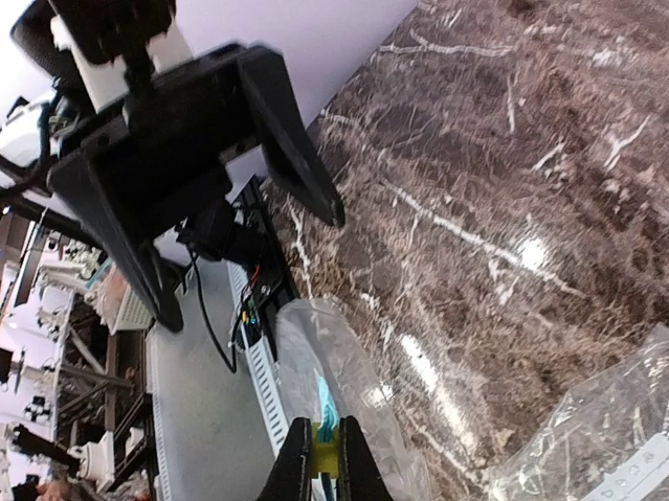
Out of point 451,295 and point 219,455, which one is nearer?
point 451,295

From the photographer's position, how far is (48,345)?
2905 millimetres

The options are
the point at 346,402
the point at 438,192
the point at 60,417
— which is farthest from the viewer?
the point at 60,417

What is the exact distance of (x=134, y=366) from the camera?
2.974 meters

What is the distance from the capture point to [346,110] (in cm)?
56.5

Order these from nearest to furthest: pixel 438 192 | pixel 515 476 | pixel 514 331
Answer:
pixel 515 476 < pixel 514 331 < pixel 438 192

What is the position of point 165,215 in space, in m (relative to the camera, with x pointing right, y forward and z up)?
(-0.083, 0.162, 0.017)

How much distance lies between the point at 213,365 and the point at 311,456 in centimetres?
53.5

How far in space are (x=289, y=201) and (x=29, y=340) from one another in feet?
12.981

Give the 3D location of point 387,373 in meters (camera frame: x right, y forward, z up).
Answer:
(0.052, 0.333, -0.120)

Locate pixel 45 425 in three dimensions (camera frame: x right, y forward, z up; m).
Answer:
(-2.837, 2.436, -1.734)

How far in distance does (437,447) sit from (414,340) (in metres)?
0.103

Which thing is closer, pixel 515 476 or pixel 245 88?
pixel 245 88

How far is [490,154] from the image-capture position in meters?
0.340

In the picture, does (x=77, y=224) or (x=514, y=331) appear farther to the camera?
(x=77, y=224)

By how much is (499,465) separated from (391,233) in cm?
26.4

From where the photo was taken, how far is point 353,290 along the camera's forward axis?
1.337 feet

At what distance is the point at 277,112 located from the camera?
126mm

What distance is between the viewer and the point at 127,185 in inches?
5.44

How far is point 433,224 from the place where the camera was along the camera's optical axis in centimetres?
36.1

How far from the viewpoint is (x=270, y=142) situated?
155 mm

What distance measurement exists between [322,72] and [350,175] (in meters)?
0.254

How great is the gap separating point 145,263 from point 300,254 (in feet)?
1.307
